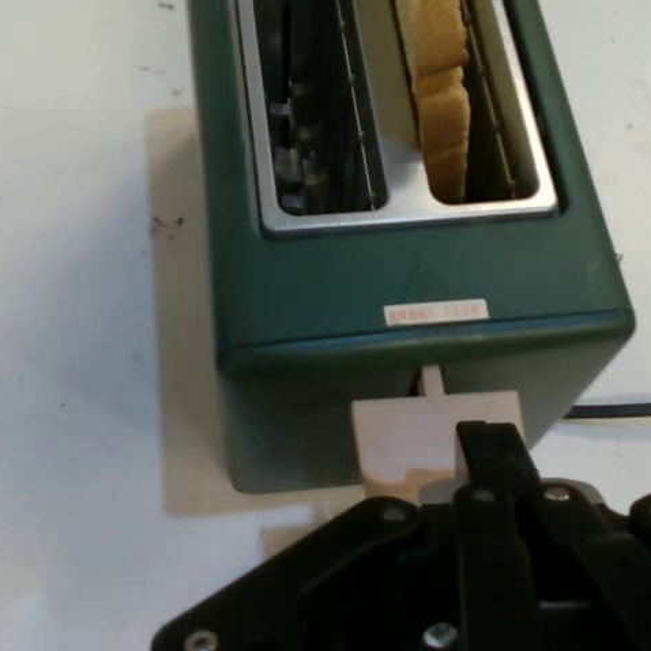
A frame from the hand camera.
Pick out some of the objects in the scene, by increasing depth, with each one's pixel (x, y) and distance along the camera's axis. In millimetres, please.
- bread slice: [433, 32], 236 mm
- green toaster: [338, 275], 248 mm

